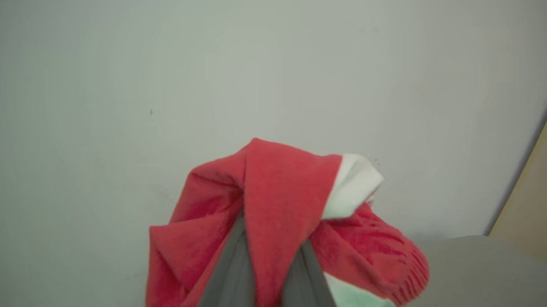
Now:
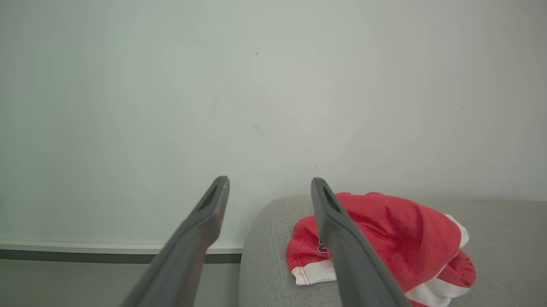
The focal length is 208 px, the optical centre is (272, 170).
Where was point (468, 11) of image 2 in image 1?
[393, 70]
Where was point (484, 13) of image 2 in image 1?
[409, 71]
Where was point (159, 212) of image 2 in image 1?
[66, 286]
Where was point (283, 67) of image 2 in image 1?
[203, 127]
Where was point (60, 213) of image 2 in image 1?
out of view
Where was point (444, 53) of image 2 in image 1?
[372, 110]
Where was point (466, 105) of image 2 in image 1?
[399, 157]
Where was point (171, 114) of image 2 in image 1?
[72, 179]
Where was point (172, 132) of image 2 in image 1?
[74, 198]
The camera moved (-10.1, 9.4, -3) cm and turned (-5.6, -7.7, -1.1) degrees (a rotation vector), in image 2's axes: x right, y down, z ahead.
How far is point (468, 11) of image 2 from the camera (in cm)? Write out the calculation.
Match in image 1: (393, 70)
Lens distortion: too large to triangulate
Depth ~ 42.6 cm
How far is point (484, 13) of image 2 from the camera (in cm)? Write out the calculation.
Match in image 1: (409, 71)
Lens distortion: too large to triangulate
Depth ~ 43.0 cm
